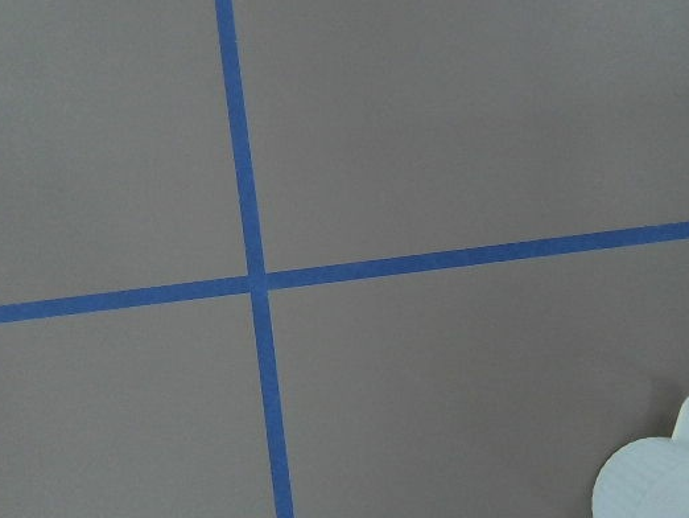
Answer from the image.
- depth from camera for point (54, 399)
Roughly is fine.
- 35 cm
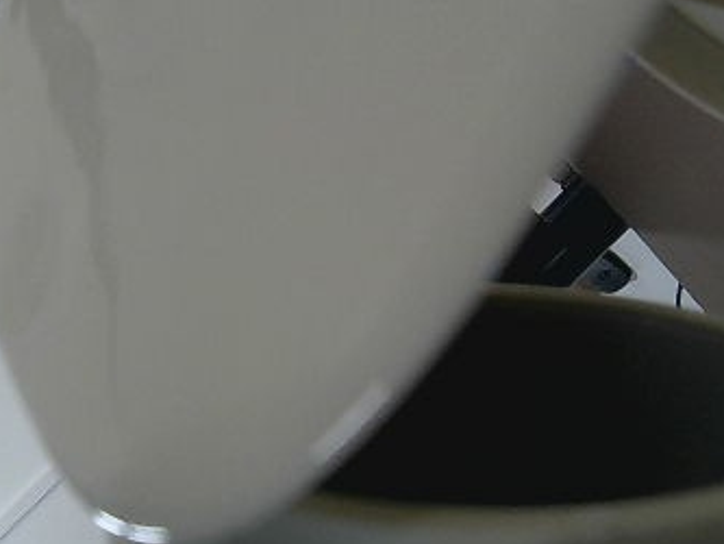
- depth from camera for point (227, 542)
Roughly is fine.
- 8 cm
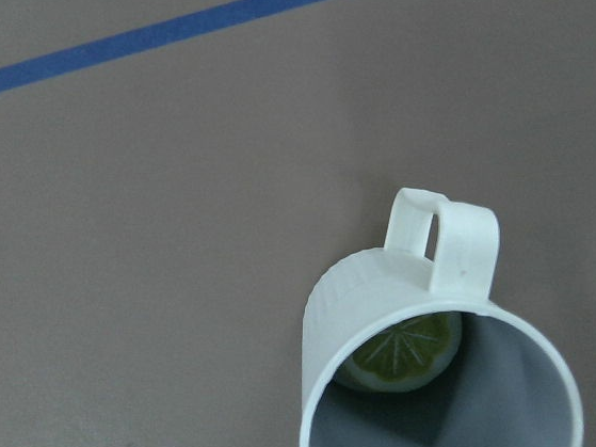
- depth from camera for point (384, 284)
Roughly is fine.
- 18 cm
